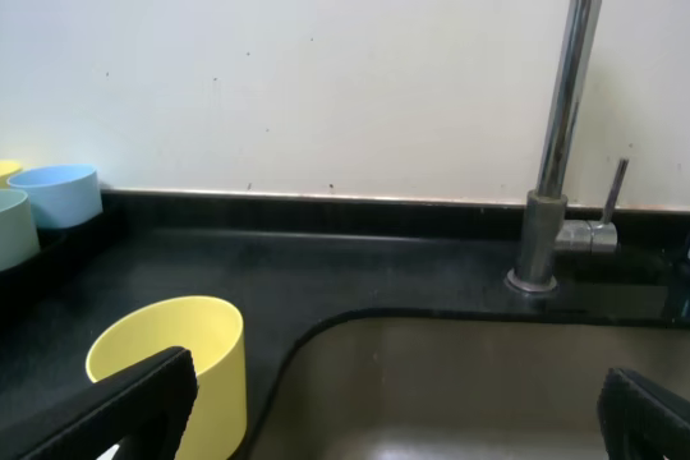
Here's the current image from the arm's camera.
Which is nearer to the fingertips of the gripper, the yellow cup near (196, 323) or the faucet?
the yellow cup
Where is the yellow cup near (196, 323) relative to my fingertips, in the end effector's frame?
5.2 inches left, then 4.0 inches down, then 5.4 inches forward
